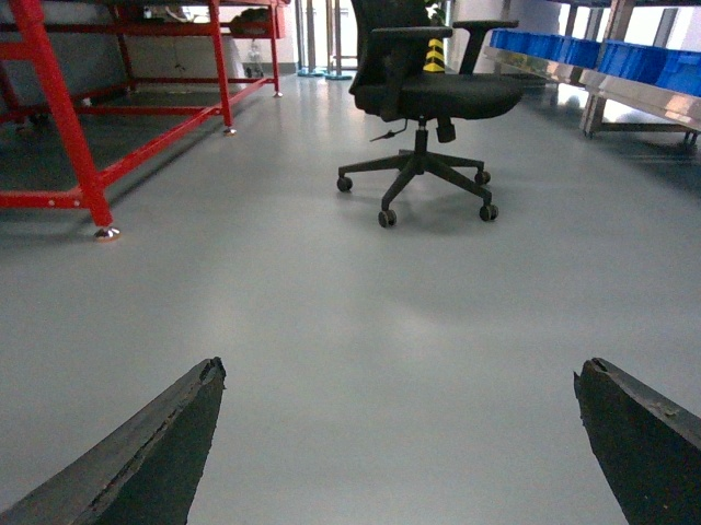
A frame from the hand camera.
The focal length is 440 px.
Camera distance of point (x=593, y=103)? -> 8.1 feet
Camera distance of the office chair located at (x=422, y=98)? -> 4.4 feet
Camera distance of point (x=68, y=114)? -> 4.0 feet
Camera distance of point (x=99, y=194)? -> 4.4 feet
Camera distance of point (x=382, y=497)? -> 2.3 feet
Camera distance of point (x=412, y=107)? -> 4.5 feet
Please determine whether point (x=668, y=107) is closer to the camera than point (x=472, y=247). -> no
